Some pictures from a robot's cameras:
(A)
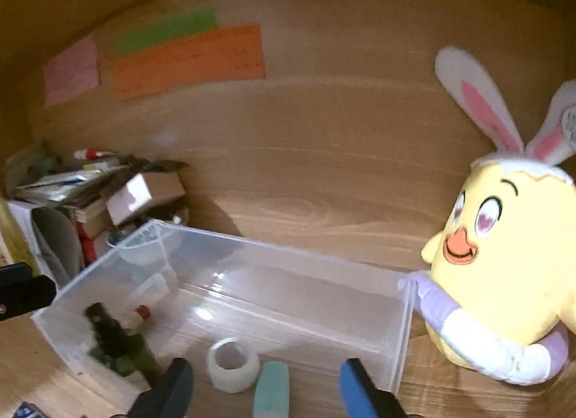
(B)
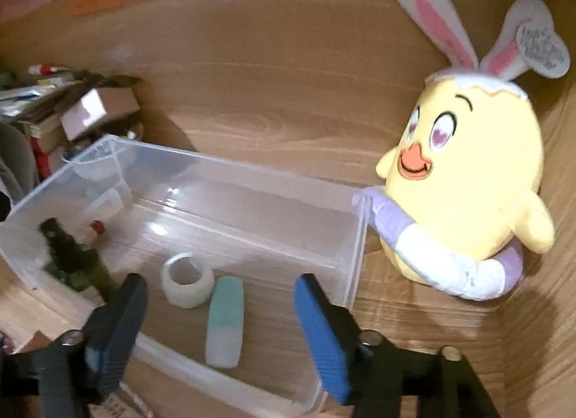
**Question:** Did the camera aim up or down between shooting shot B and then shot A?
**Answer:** up

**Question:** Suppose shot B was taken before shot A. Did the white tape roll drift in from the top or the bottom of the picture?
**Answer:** the top

